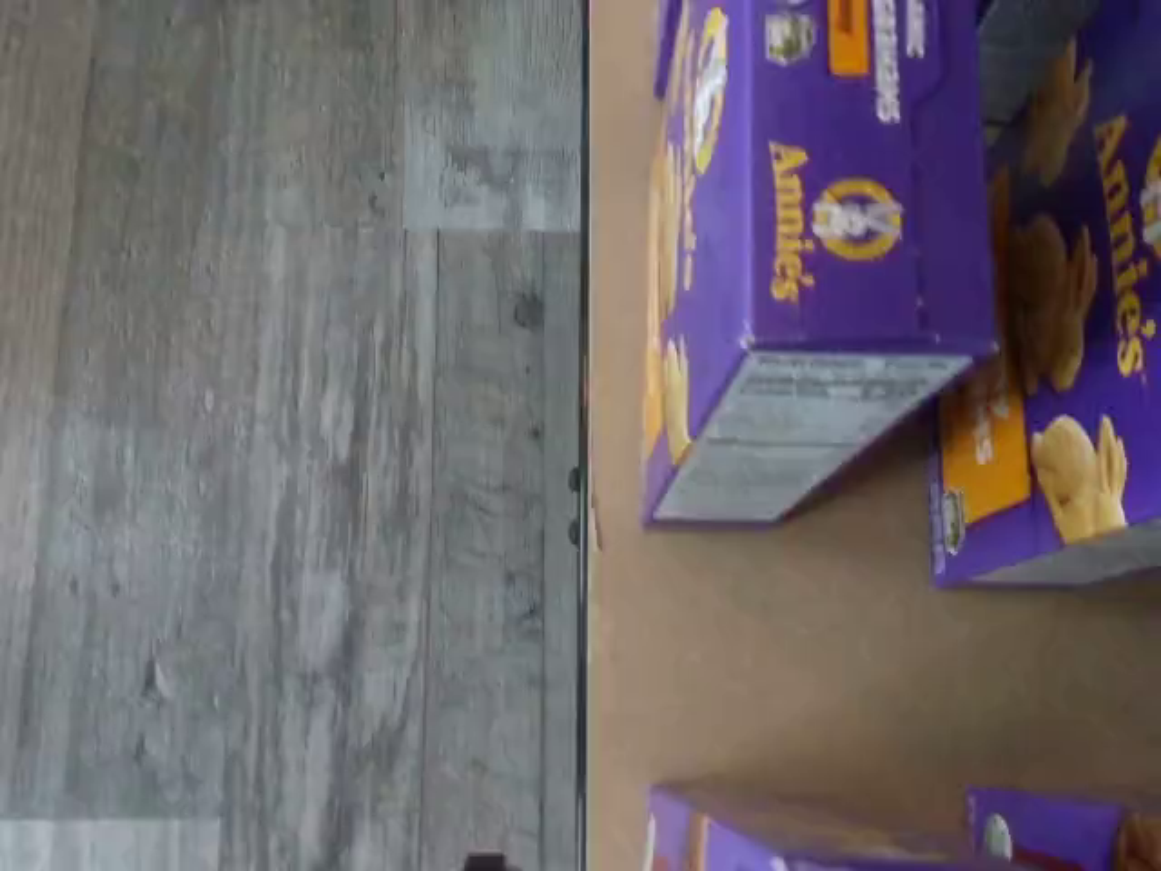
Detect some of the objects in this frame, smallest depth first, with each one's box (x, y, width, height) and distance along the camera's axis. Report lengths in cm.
1. purple cracker box: [642, 0, 356, 523]; 19.7 cm
2. purple cracker box: [931, 2, 230, 584]; 30.2 cm
3. purple cracker box: [967, 788, 194, 83]; 32.3 cm

